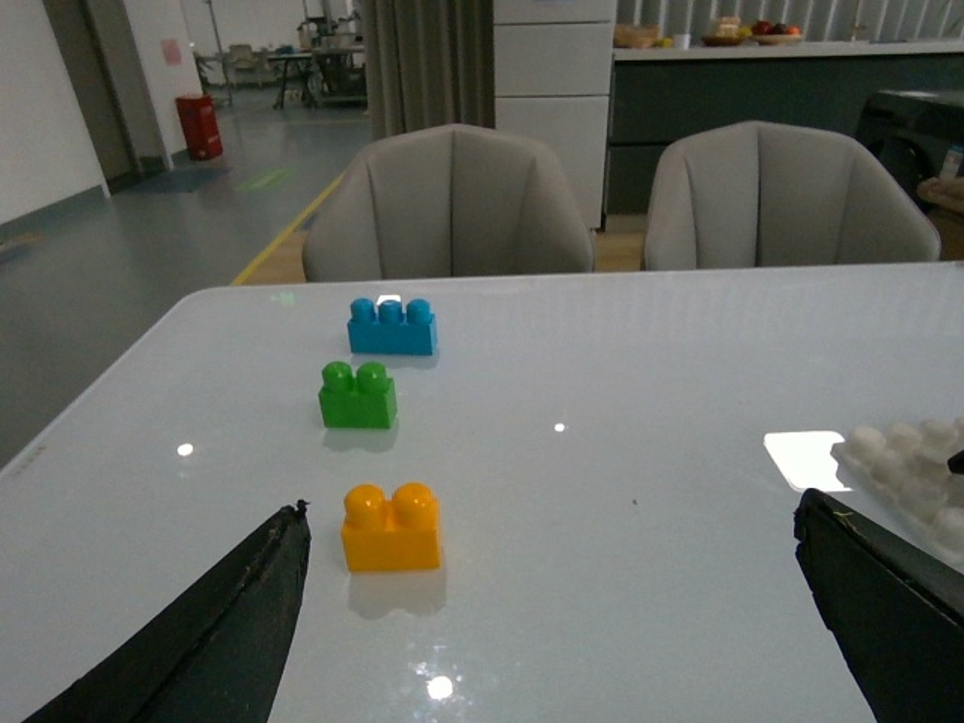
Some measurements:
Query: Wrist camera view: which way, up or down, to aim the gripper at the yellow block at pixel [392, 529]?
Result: down
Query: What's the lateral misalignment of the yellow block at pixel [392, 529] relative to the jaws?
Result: 6.7 cm to the left
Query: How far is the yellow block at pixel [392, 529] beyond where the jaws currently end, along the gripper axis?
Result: about 21.2 cm
